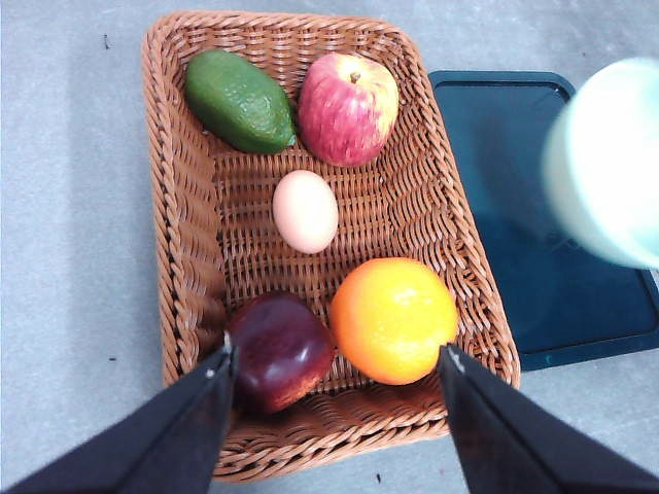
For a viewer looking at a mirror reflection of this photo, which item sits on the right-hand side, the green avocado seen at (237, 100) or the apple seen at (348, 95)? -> the green avocado
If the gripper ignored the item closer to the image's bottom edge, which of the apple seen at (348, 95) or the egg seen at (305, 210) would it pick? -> the apple
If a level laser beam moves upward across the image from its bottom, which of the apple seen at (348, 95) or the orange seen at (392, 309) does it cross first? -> the orange
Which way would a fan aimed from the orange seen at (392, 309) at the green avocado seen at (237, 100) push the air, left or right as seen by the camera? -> left
